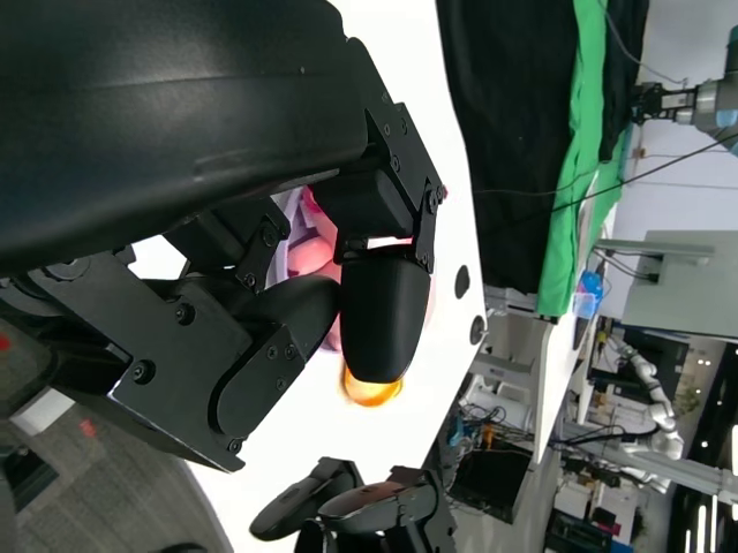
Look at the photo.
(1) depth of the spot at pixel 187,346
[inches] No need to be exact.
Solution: 3 in
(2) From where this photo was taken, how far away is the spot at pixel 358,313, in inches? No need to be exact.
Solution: 5 in
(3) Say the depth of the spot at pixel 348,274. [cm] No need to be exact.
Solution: 13 cm
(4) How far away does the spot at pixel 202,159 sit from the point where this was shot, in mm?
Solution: 65 mm
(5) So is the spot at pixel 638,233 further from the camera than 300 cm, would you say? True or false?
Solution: false
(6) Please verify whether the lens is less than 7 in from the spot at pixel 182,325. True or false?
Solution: true
